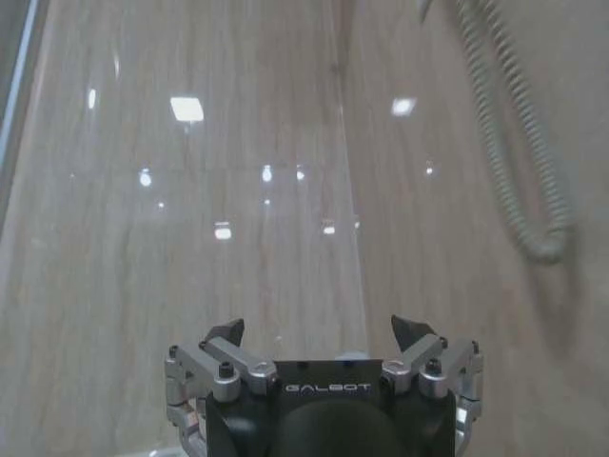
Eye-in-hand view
The point at [530, 186] is further than the point at [589, 299] by how much?
(a) 11.5 centimeters (b) 6.0 centimeters

(b) 6.0 centimeters

From this vantage point, how far off is the point at [228, 121]?
(a) 107.6 centimeters (b) 163.9 centimeters

(a) 107.6 centimeters

From the viewpoint of this shot, is the point at [39, 131] under 200 centimeters away?
(a) No (b) Yes

(b) Yes

Estimate the distance that separates the point at [530, 186] and the point at [39, 131].
(a) 200.1 centimeters (b) 131.8 centimeters

(b) 131.8 centimeters

How far away from the viewer does the point at [152, 149] sit?
(a) 222.6 centimeters (b) 101.9 centimeters

(b) 101.9 centimeters

The point at [250, 103] is how far from the camera?
(a) 203.7 centimeters (b) 375.2 centimeters (c) 110.6 centimeters (d) 60.1 centimeters

(c) 110.6 centimeters

Estimate how far from the lens the point at [260, 103] is.
(a) 192.2 centimeters (b) 111.1 centimeters

(b) 111.1 centimeters

